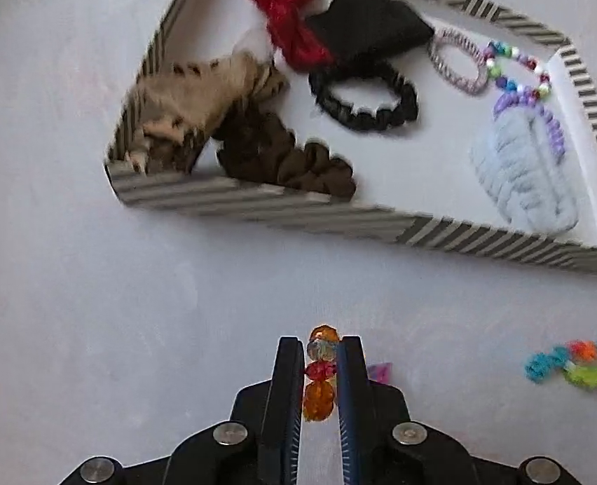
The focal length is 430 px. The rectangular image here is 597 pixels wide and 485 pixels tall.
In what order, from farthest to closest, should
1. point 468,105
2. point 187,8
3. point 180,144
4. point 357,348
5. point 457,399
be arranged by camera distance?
point 468,105 → point 187,8 → point 457,399 → point 180,144 → point 357,348

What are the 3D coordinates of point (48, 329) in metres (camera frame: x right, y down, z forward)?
(-0.118, 0.041, 0.176)

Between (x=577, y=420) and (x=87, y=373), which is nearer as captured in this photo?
(x=87, y=373)

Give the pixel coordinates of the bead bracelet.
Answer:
(319,386)

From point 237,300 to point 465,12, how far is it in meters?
0.30

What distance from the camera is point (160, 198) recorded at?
0.20 metres

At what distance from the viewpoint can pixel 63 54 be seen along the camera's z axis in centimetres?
23.9

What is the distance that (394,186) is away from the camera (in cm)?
24.1

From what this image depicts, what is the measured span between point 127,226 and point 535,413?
0.788 ft

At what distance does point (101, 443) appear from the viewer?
6.34 inches

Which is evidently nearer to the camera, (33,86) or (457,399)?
(457,399)

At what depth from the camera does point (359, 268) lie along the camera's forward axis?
8.53 inches

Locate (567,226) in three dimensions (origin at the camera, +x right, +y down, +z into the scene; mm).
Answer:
(148, -9, 205)

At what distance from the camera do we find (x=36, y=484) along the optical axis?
0.15 m

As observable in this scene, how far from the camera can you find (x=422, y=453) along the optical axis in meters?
0.07

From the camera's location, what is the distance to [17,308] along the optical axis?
176mm

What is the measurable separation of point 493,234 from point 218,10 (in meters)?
0.24

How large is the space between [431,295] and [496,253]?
0.155 ft
